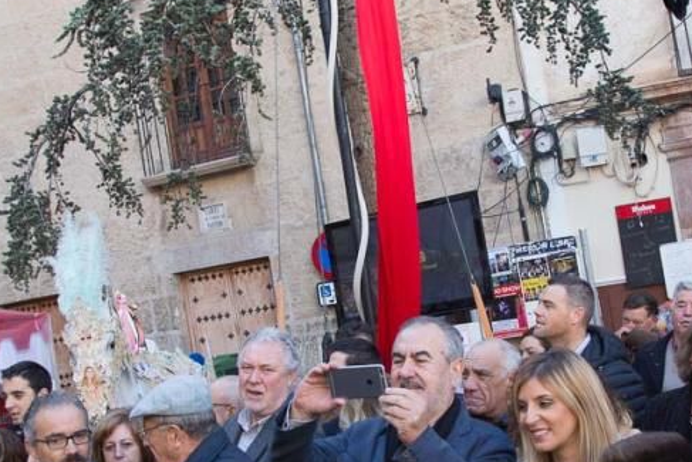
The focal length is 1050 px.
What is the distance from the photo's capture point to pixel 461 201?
876cm

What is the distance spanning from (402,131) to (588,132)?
707 cm

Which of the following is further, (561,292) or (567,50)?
(567,50)

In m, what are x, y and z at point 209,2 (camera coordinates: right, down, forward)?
(-0.89, -1.51, 7.07)

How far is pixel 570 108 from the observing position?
10919mm

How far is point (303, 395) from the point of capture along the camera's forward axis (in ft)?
10.9

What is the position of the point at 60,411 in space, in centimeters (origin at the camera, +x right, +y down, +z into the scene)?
(-103, 66, 388)

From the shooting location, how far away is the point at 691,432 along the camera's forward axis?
3673 millimetres

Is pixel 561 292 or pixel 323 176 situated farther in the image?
pixel 323 176

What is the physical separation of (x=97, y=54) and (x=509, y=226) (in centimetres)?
501

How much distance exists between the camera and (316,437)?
3.68m

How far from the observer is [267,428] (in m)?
3.95

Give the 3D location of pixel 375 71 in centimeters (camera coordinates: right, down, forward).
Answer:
(12, -64, 428)

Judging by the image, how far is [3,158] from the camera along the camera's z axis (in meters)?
14.1

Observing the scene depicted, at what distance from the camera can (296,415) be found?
133 inches

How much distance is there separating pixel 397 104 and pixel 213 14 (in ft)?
10.8

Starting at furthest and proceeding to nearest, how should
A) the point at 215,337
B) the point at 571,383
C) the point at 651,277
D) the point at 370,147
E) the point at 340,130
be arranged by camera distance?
the point at 215,337, the point at 651,277, the point at 370,147, the point at 340,130, the point at 571,383

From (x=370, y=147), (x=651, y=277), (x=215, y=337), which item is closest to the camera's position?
(x=370, y=147)

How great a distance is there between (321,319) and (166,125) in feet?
9.86

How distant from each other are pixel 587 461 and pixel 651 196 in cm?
819

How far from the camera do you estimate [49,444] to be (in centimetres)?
382

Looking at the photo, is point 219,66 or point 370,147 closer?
point 370,147

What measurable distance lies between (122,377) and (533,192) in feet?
16.5
